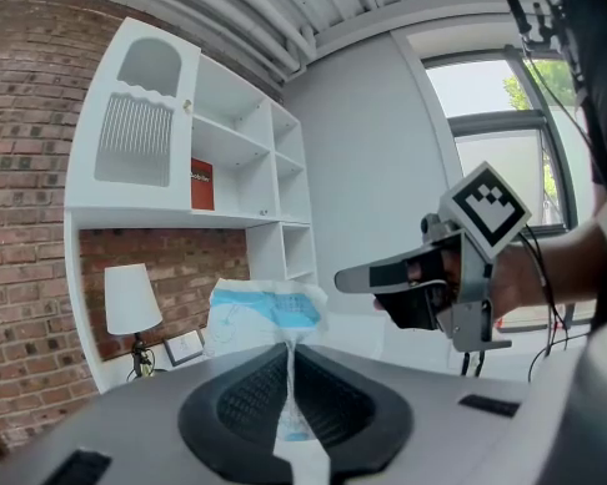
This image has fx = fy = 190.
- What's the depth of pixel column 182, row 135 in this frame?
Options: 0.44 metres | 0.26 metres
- 0.44 metres
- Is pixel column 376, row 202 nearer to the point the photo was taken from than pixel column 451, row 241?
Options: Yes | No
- No
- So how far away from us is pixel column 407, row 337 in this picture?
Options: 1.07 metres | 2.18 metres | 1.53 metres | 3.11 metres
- 1.07 metres
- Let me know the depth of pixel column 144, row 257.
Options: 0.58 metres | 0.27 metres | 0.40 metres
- 0.58 metres
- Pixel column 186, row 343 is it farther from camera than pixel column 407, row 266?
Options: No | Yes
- Yes
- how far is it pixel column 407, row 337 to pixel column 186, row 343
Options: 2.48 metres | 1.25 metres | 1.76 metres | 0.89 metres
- 1.25 metres
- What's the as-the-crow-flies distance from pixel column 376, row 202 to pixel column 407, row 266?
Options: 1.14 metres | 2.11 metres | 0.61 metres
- 1.14 metres
